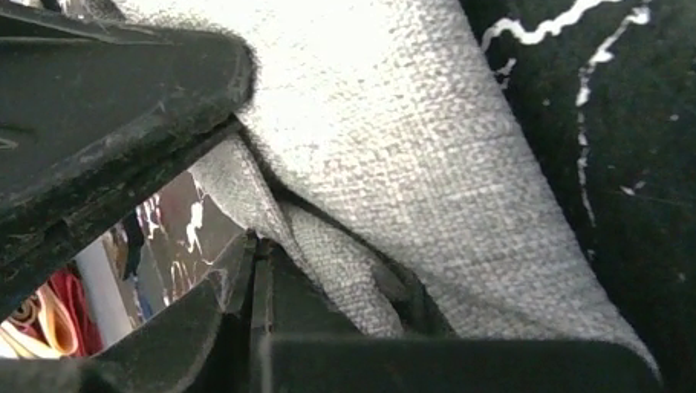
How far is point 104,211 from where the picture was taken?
0.101 m

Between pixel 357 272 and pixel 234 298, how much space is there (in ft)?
0.066

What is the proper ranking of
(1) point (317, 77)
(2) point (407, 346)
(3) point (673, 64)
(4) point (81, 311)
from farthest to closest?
(4) point (81, 311) → (1) point (317, 77) → (3) point (673, 64) → (2) point (407, 346)

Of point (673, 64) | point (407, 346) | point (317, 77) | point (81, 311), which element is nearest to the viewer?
point (407, 346)

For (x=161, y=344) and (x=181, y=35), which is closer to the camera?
(x=161, y=344)

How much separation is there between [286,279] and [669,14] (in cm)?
6.7

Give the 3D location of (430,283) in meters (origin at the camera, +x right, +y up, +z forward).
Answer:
(0.012, -0.012, 0.097)

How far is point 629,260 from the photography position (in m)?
0.085

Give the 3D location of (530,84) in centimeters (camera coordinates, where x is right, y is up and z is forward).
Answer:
(2.4, 1.5, 9.0)

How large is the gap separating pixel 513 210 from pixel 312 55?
0.035 meters

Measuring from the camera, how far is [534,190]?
0.285 ft

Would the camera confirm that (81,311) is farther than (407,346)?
Yes

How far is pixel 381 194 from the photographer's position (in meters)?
0.093

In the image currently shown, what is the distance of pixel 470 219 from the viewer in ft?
0.288

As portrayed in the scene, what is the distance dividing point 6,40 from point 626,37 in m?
0.091

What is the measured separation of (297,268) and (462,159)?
41 millimetres

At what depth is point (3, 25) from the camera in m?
0.101

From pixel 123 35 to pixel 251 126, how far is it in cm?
2.5

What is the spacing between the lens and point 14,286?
98mm

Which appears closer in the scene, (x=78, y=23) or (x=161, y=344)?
(x=161, y=344)

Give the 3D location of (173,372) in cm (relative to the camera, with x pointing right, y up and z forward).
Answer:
(-1.9, -1.9, 7.2)

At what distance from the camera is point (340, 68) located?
9.3cm

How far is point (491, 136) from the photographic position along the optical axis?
0.087 metres
